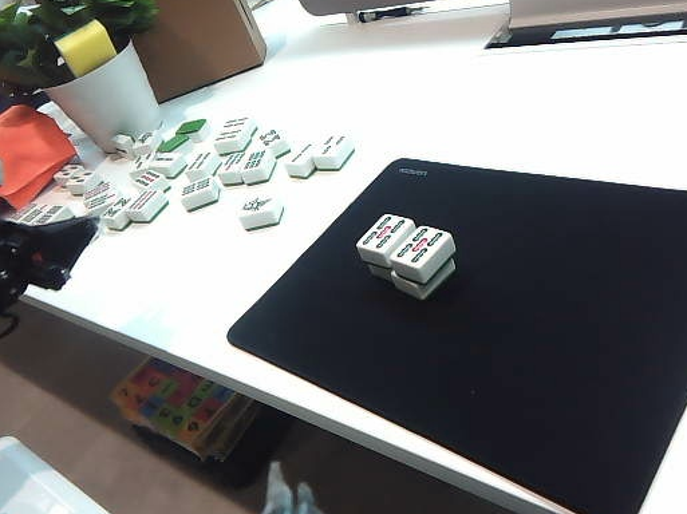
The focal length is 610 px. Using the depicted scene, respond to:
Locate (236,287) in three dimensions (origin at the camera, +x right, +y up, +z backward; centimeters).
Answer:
(-10.8, -3.1, -61.5)

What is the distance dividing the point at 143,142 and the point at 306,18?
1.498 ft

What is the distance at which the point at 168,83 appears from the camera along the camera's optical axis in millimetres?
1093

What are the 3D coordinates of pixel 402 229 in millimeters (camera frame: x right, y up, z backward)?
(50, 23, -517)

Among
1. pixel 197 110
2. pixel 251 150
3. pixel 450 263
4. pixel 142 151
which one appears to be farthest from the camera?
pixel 197 110

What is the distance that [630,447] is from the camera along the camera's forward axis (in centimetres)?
35.3

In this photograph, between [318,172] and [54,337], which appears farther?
[54,337]

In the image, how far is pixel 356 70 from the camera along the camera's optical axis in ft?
3.028

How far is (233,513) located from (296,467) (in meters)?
0.159

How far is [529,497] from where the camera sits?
0.354 metres

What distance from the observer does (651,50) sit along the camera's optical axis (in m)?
0.673

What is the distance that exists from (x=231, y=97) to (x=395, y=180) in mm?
484

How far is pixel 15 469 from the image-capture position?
20.78 inches

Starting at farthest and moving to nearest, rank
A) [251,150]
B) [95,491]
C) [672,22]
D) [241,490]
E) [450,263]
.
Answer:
[95,491], [241,490], [251,150], [672,22], [450,263]

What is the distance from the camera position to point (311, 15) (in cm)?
120.7

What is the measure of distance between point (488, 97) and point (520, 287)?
327 millimetres

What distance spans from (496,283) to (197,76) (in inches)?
31.12

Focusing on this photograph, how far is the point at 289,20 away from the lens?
1.233m

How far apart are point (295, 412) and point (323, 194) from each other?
28.4 centimetres

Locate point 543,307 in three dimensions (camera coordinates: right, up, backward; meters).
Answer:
(0.149, -0.038, -0.453)

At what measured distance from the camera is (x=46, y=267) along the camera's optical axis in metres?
0.528

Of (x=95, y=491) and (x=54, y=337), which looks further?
(x=54, y=337)

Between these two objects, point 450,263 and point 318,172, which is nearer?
point 450,263
